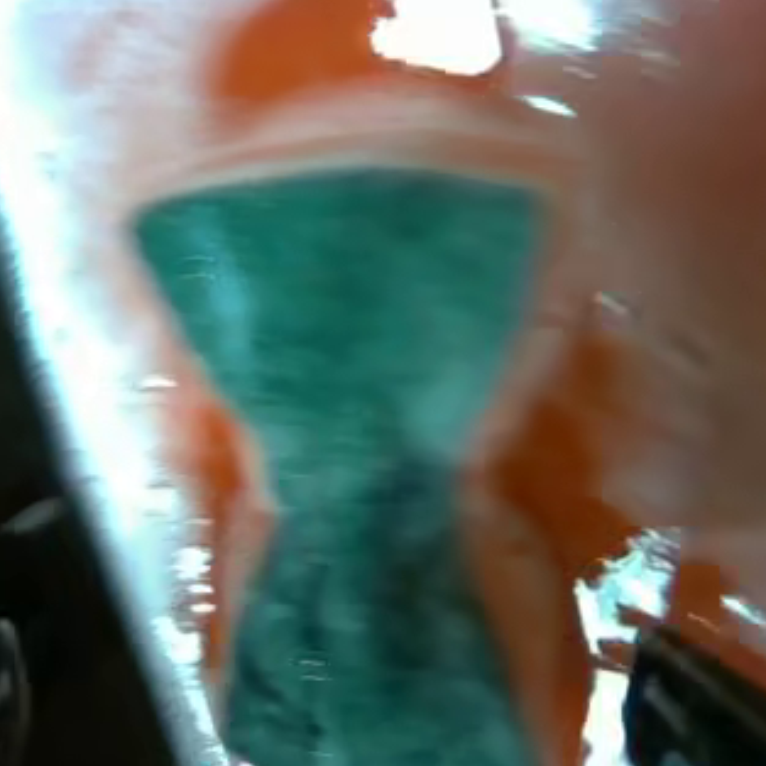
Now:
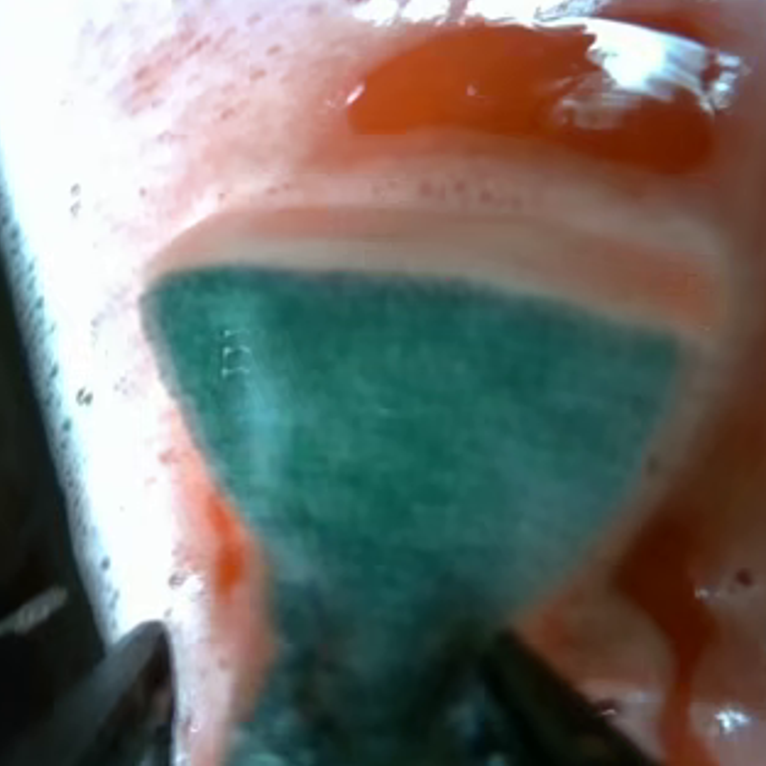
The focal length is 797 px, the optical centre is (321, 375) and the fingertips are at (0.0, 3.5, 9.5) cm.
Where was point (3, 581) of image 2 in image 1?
[2, 492]
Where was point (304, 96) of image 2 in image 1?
[208, 58]
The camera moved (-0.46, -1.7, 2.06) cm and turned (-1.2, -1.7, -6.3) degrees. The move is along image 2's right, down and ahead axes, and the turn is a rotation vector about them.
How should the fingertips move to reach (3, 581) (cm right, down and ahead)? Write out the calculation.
Match in image 1: (2, 492)
Lens distortion: small
With the camera's turn undone = (2, 492) rotated by (1.2, 1.7, 6.3) degrees = (20, 440)
Disparity in y = 440 - 581 = -141 px
Pixels from centre = 440 - 375 = 65 px
Depth = (focal length * move down - pixels from centre * move ahead) / disparity = (797 * (-1.7) - 65 * 2.06) / (-141) = (-1354.9 - 133.9) / (-141) = -1488.8 / (-141) = 10.6 cm
Right of the camera = (x - centre x) * depth / focal length = (3 - 321) * 10.6 / 797 = -4.2 cm
Down from the camera = (y - centre y) * depth / focal length = (581 - 375) * 10.6 / 797 = 2.7 cm
From the fingertips = (right, down, depth) - fingertips = (-4.2, 2.7, 10.6) - (0.0, 3.5, 9.5) = (-4.2, -0.8, 1.1) cm
Would the fingertips close on that exact spot? maybe
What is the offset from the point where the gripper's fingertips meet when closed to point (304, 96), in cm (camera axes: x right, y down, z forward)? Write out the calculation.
Match in image 1: (208, 58)
Lens distortion: small
With the camera's turn undone = (208, 58) rotated by (1.2, 1.7, 6.3) degrees = (268, 30)
Disparity in y = 30 - 96 = -66 px
Pixels from centre = 30 - 375 = -345 px
Depth = (focal length * move down - pixels from centre * move ahead) / disparity = (797 * (-1.7) - (-345) * 2.06) / (-66) = (-1354.9 - (-710.7)) / (-66) = -644.2 / (-66) = 9.8 cm
Right of the camera = (x - centre x) * depth / focal length = (304 - 321) * 9.8 / 797 = -0.2 cm
Down from the camera = (y - centre y) * depth / focal length = (96 - 375) * 9.8 / 797 = -3.4 cm
From the fingertips = (right, down, depth) - fingertips = (-0.2, -3.4, 9.8) - (0.0, 3.5, 9.5) = (-0.2, -6.9, 0.3) cm
Would the fingertips close on that exact spot? no
